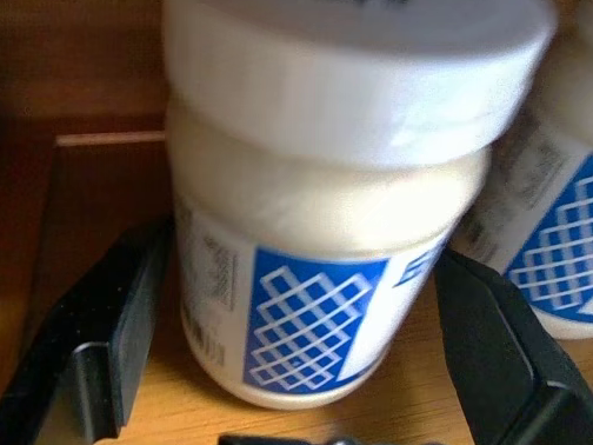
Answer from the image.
<question>Which is further into the scene, pixel x=228, y=252 or pixel x=571, y=146?</question>
<answer>Pixel x=571, y=146</answer>
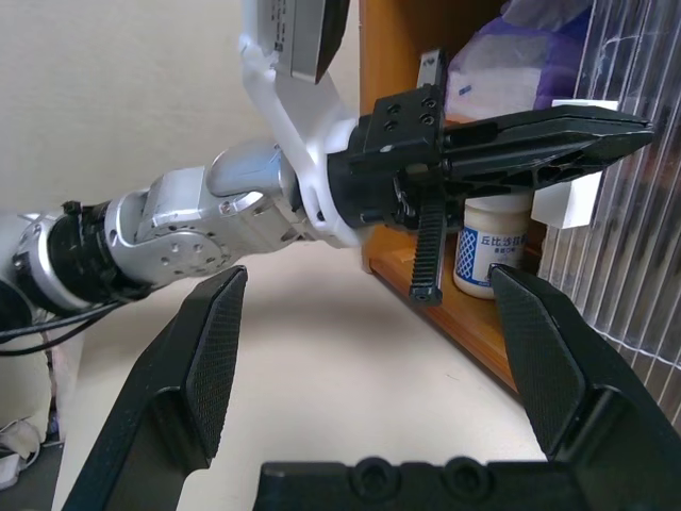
<question>Which is further into the scene, pixel x=31, y=398 or pixel x=367, y=70?</question>
<answer>Pixel x=31, y=398</answer>
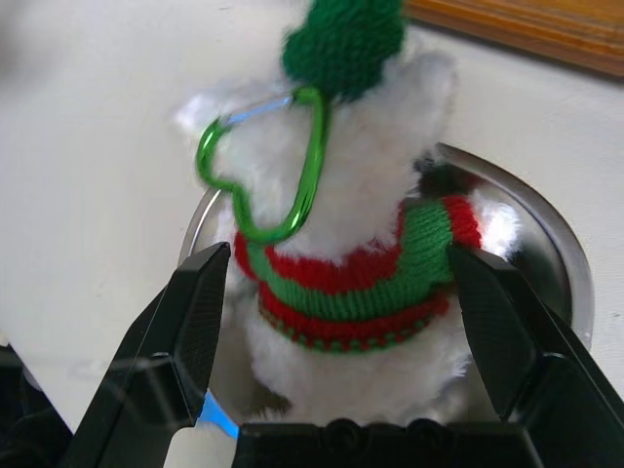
<question>Which is further into the scene, pixel x=544, y=408 or pixel x=410, y=158?</question>
<answer>Pixel x=410, y=158</answer>
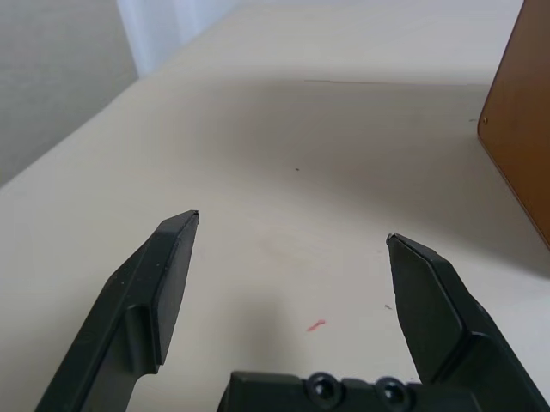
<question>Which is further into the scene, pixel x=258, y=346 or pixel x=509, y=157?</question>
<answer>Pixel x=509, y=157</answer>
